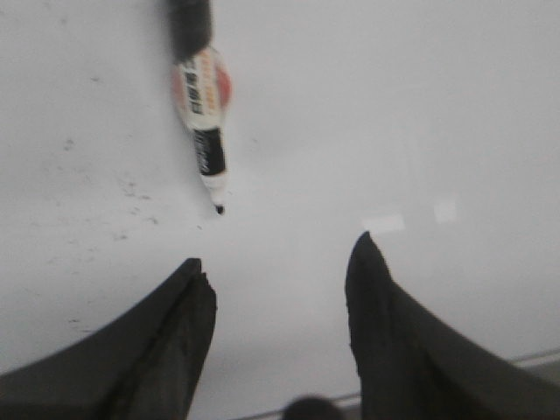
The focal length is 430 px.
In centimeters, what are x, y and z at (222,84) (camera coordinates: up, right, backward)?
(5.3, -2.9, -21.5)

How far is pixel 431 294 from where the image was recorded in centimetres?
33.1

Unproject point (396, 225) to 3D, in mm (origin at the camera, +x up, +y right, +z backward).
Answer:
(-24, 79, -292)

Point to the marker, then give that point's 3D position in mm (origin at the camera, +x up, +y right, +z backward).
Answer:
[203,105], at (41, -37, -208)

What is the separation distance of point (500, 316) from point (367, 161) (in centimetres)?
19.5

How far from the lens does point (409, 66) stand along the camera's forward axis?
0.235m

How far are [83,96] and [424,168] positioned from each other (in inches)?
7.93

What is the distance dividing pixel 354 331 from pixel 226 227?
0.562ft

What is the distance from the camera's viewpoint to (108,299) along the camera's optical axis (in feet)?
0.971

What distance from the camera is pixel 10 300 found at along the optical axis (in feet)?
0.937

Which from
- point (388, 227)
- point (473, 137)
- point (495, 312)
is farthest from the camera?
point (495, 312)

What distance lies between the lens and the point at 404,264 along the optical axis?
12.29 inches

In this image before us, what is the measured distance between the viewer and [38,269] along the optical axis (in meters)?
0.276

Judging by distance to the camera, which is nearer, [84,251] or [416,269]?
[84,251]

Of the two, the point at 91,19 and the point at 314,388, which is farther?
the point at 314,388

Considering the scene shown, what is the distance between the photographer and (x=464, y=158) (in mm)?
271

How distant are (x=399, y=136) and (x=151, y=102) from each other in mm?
143

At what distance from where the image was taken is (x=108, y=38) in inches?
8.30
